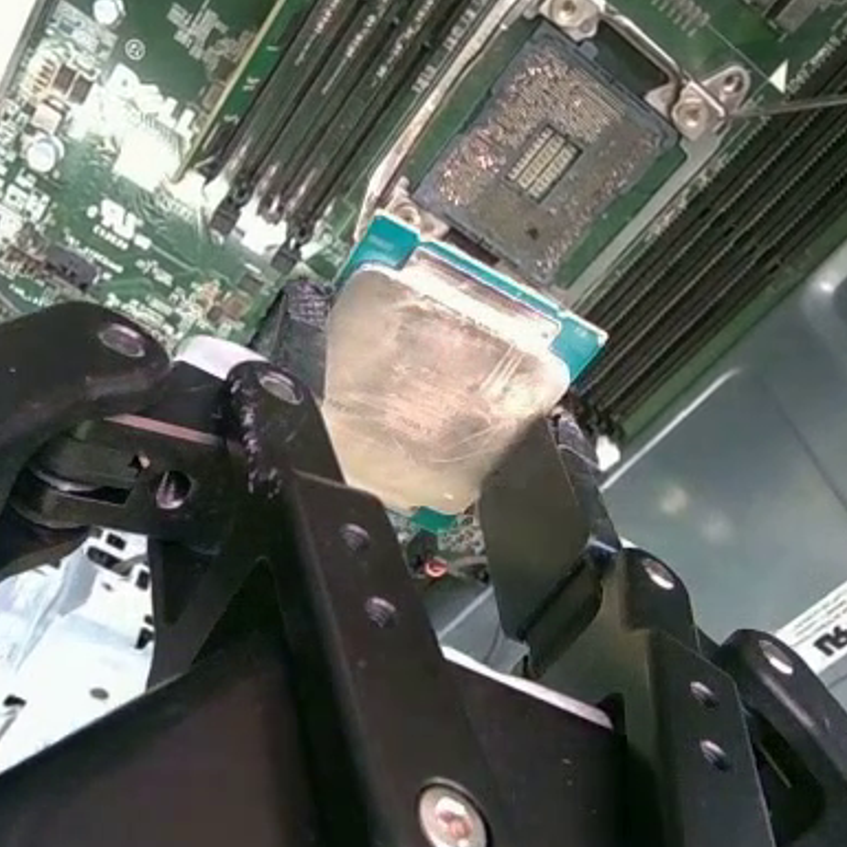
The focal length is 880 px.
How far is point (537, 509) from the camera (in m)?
0.140
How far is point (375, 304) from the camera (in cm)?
13.7
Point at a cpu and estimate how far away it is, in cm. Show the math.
Pixel: (445, 366)
Edges: (329, 318), (518, 432)
Size in the image = sqrt((518 - 329)^2 + (432 - 318)^2) = 221 px
Real size: about 3.9 cm
Distance = focal length * real size / size in the image = 880 * 3.9 / 221 = 15.5 cm
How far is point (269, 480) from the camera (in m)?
0.093
